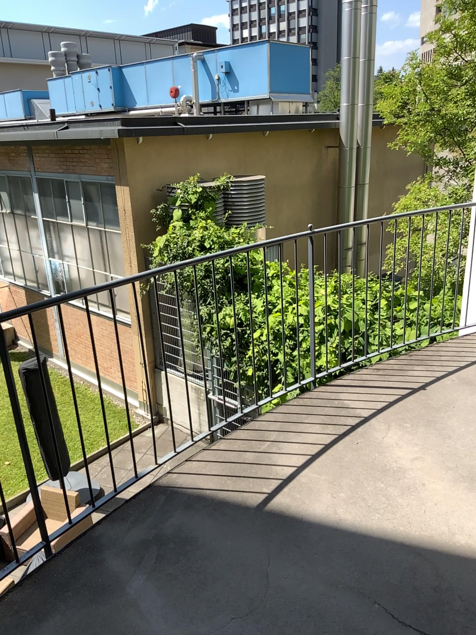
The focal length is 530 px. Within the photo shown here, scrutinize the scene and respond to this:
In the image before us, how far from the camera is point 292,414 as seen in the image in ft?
10.2

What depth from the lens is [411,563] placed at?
2021mm

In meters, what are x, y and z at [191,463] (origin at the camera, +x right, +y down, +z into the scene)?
(-0.23, 0.78, 2.68)

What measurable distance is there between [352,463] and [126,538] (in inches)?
44.6

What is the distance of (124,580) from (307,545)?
725mm

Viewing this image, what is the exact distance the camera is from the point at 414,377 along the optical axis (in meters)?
3.49

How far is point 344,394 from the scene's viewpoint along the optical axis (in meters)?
3.30

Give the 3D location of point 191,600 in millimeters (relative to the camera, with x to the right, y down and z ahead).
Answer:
(-166, 1041, 1900)

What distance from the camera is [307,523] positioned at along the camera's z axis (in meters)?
2.25

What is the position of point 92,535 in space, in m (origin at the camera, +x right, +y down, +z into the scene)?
(-0.61, 0.94, 2.22)

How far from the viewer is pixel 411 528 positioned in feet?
7.19

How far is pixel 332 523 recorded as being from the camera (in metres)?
2.24

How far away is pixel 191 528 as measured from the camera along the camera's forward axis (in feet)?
7.36

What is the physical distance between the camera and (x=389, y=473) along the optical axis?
2.54 metres

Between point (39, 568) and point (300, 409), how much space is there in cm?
163
